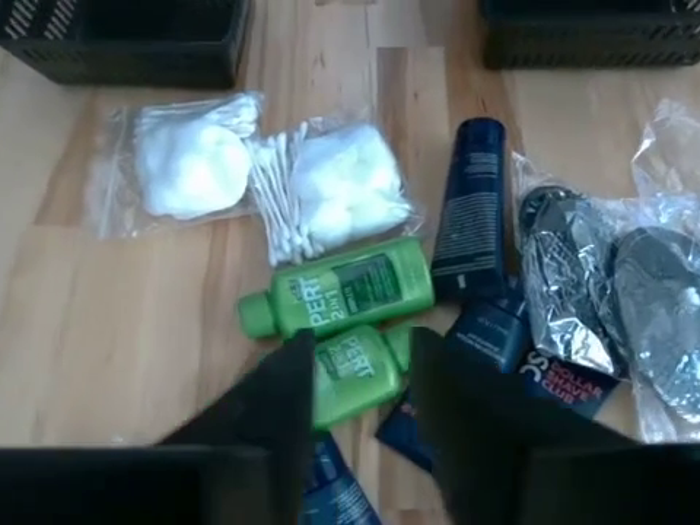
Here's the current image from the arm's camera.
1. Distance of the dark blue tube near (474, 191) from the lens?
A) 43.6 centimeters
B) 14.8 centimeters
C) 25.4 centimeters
C
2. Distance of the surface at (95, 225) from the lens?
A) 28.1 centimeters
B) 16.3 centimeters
A
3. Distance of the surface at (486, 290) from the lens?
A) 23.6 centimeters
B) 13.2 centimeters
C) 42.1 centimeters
A
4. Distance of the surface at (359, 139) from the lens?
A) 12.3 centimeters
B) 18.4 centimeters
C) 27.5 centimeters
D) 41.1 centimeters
C
